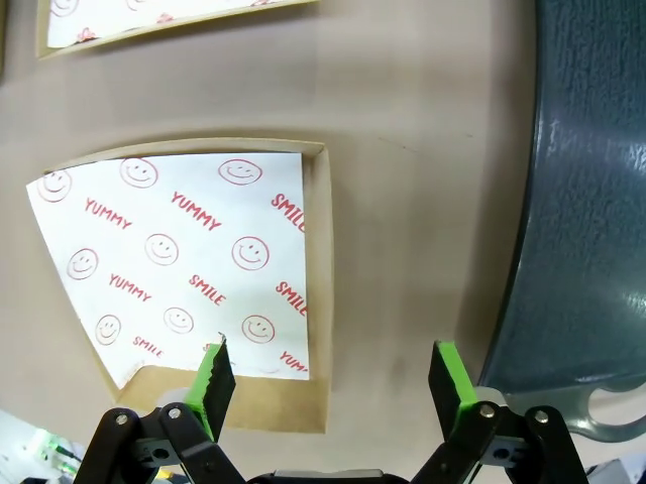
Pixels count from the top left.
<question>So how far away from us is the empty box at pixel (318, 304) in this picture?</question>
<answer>18 centimeters</answer>
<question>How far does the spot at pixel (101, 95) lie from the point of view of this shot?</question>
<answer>15 centimeters</answer>
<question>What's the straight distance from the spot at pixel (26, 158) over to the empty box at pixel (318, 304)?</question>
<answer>19 centimeters</answer>
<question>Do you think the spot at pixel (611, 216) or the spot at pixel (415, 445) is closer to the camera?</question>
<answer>the spot at pixel (611, 216)</answer>
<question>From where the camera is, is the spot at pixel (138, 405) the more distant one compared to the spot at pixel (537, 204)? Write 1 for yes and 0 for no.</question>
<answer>1</answer>
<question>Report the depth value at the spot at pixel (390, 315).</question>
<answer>18 centimeters</answer>
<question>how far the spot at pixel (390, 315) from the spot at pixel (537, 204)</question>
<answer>9 centimeters</answer>
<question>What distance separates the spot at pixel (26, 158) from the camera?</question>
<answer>16 centimeters</answer>
